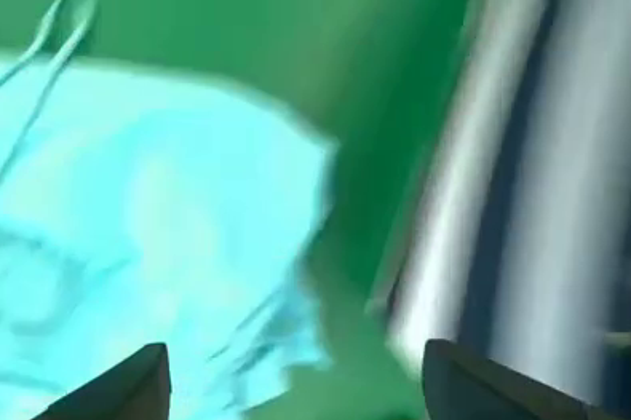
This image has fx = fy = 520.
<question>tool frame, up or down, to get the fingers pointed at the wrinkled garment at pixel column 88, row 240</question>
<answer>down</answer>
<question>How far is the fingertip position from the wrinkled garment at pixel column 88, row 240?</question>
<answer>23.1 centimeters</answer>
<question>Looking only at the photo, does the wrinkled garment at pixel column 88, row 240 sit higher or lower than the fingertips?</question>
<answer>higher</answer>
